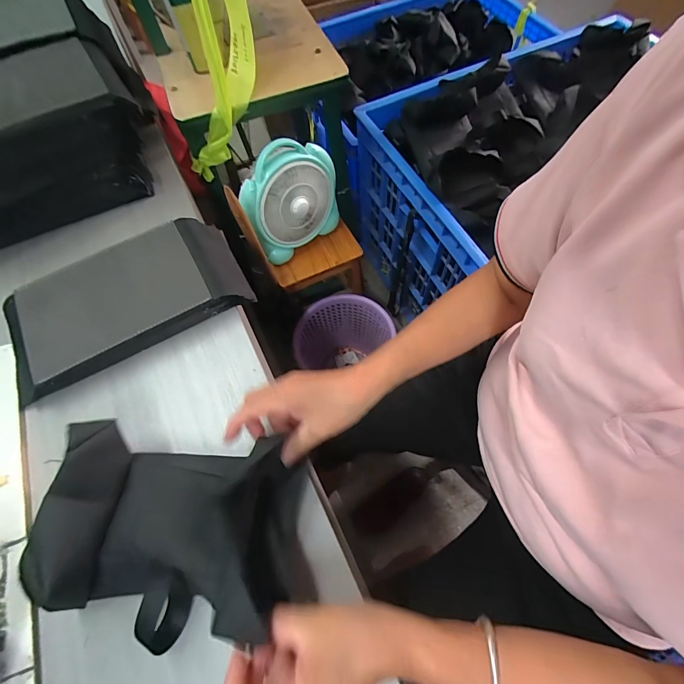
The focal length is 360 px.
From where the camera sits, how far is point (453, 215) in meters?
0.702

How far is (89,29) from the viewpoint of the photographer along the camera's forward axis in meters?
0.521

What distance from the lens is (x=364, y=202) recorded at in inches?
42.69

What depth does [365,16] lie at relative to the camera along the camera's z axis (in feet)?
3.997

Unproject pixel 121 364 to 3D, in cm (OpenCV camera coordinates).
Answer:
(-28.0, 2.9, 45.8)

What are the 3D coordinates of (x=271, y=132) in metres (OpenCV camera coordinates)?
(-0.243, -0.724, 1.240)

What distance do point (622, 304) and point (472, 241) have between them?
508 mm

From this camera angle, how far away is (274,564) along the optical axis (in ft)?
1.020

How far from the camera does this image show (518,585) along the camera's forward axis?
48.3 cm

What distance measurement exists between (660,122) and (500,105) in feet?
2.688

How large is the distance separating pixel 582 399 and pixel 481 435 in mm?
237

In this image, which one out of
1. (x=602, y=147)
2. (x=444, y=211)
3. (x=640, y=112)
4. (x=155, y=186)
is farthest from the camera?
(x=444, y=211)

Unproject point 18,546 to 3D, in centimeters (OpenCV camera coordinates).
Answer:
(-33.3, 21.1, 37.0)

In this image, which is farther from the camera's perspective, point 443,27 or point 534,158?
point 443,27

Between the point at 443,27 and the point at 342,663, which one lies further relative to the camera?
the point at 443,27

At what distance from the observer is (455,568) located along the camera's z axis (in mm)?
504

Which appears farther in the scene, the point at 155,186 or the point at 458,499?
the point at 458,499

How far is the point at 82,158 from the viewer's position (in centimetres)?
48.5

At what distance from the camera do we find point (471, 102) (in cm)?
76.9

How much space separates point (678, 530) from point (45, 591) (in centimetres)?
45.6

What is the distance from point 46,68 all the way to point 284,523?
629 mm

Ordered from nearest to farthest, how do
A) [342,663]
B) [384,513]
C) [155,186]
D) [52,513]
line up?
[342,663], [52,513], [155,186], [384,513]

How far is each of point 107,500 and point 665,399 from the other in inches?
16.88
